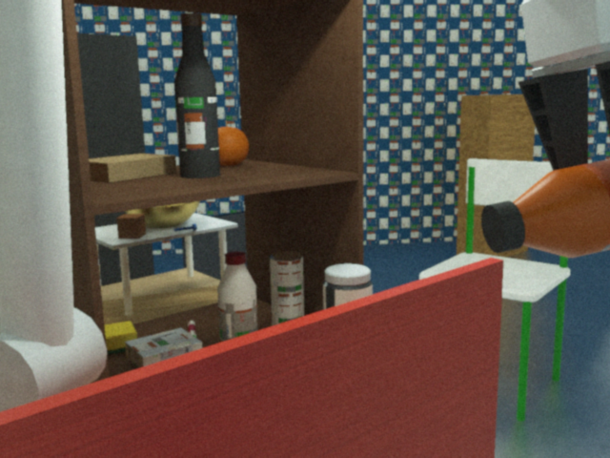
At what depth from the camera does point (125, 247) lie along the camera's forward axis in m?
1.13

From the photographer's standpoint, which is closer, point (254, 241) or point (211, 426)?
point (211, 426)

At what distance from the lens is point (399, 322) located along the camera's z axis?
69.5cm

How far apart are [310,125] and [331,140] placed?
0.06 metres

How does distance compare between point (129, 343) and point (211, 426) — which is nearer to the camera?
point (211, 426)

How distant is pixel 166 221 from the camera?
1.21 meters

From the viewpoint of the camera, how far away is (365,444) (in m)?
0.69

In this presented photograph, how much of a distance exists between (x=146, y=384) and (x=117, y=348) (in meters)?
0.49

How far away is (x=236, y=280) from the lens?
34.43 inches

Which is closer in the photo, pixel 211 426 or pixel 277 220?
pixel 211 426

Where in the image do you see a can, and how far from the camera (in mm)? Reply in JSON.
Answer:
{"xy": [287, 286], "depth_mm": 977}

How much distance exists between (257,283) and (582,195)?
0.88 meters

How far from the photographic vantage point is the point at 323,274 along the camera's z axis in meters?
1.02

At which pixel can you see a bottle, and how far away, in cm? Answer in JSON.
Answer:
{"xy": [598, 207], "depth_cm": 35.3}

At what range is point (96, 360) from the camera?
23.83 inches

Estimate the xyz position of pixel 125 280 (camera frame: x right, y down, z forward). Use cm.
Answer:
(-33.1, 9.4, 113.6)

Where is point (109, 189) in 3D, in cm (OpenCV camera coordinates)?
(-25.5, -5.2, 80.5)

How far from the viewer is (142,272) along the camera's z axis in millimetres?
1624

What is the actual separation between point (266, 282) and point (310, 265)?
147mm
